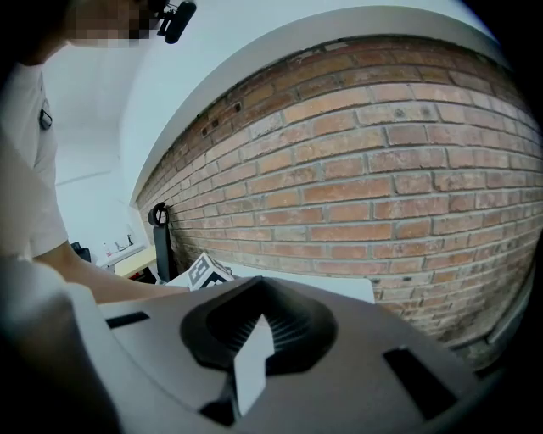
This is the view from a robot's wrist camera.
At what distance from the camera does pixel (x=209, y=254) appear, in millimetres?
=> 686 mm
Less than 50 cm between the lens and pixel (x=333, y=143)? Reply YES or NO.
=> YES
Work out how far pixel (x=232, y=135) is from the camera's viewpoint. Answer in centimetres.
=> 39.6 cm
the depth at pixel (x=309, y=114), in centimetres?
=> 27.4 cm
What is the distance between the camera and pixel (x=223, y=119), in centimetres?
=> 39.0 cm
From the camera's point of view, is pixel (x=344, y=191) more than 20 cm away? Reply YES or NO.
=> YES
